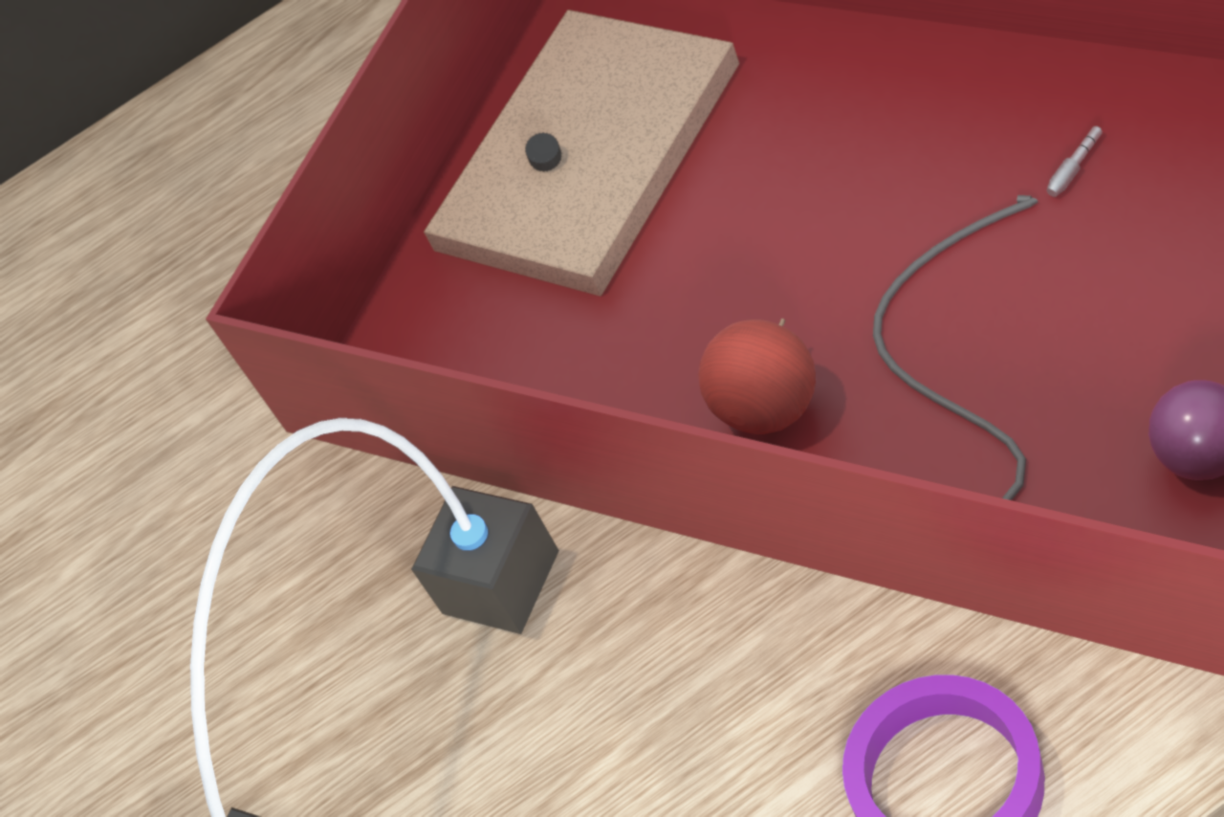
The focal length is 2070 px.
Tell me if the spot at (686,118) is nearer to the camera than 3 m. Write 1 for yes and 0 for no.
1

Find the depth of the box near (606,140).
The box near (606,140) appears at a camera distance of 1.32 m.

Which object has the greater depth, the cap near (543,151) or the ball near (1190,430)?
Seen from the camera, of the cap near (543,151) and the ball near (1190,430) the further one is the cap.

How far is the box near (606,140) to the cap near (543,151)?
Measured point to point, the box near (606,140) and the cap near (543,151) are 0.04 m apart.

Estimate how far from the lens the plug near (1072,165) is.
In this image, the depth of the plug near (1072,165) is roughly 1.22 m.

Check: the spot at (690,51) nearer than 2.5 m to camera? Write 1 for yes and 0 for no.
1

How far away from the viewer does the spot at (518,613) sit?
The camera is separated from the spot at (518,613) by 1.15 m.

